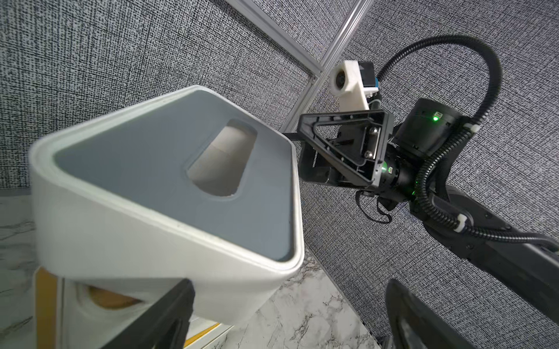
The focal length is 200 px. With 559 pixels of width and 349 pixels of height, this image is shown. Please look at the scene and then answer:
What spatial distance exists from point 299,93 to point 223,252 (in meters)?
0.724

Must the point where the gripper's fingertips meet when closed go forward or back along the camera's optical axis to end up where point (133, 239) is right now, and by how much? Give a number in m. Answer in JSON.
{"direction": "back", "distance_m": 0.017}

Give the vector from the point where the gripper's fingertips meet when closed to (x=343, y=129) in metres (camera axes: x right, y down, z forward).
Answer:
(0.054, -0.092, 0.086)

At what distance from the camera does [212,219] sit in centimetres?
9.3

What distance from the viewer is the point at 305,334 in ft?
1.552

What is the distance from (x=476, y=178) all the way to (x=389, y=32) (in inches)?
17.81

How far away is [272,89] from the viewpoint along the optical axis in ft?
2.080

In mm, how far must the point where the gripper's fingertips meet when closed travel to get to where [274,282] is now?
6

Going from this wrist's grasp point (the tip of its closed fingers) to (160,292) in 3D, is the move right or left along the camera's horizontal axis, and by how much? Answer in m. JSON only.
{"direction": "left", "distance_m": 0.060}

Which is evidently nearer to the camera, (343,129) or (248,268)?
(248,268)

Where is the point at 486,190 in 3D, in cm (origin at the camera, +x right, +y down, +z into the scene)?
(49.3, 2.9, 47.9)

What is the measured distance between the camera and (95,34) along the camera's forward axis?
1.057 feet

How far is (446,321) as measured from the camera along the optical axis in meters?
0.539

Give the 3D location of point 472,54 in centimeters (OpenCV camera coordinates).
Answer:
(46.0, -28.6, 48.1)

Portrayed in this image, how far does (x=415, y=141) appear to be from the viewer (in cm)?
22.3

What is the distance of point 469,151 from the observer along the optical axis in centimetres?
49.3

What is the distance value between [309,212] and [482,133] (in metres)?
0.540

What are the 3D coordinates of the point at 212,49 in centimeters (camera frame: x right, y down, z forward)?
(-16.7, -27.5, 44.6)

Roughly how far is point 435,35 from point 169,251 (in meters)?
0.736

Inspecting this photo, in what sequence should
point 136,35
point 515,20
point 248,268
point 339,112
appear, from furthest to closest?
point 515,20, point 136,35, point 339,112, point 248,268

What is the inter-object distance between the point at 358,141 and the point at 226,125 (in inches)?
4.76

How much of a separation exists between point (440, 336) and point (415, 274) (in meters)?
0.652

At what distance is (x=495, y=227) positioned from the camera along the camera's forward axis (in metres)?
0.210

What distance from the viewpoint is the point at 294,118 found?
765 millimetres

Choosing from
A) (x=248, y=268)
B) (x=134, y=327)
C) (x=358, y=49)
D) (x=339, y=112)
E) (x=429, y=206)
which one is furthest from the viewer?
(x=358, y=49)

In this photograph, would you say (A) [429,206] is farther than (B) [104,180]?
Yes
